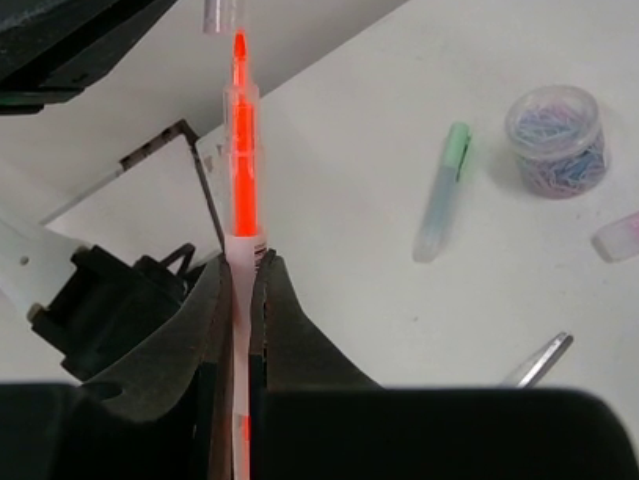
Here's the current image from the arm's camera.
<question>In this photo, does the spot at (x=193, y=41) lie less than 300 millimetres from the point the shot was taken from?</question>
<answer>nope</answer>
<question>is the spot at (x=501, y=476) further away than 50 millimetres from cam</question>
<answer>nope</answer>
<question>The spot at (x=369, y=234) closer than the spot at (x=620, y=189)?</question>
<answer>nope</answer>
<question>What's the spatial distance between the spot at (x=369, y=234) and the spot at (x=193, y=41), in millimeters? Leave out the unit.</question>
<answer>303</answer>
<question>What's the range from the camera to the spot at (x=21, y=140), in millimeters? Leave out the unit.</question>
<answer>656</answer>
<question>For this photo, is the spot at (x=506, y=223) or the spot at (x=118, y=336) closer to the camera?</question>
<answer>spot at (x=118, y=336)</answer>
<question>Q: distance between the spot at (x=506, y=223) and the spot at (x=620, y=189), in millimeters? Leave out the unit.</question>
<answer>76</answer>
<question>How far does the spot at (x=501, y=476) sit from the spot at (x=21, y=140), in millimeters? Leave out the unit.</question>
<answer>720</answer>
